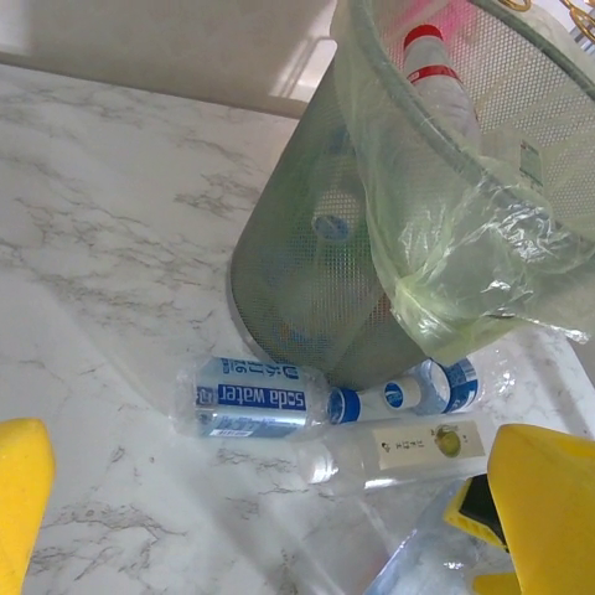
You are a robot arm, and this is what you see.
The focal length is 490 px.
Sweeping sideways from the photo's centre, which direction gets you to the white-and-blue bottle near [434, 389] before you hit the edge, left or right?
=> right
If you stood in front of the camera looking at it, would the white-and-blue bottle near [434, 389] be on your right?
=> no
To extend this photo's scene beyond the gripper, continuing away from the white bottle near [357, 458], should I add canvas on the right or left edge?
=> left
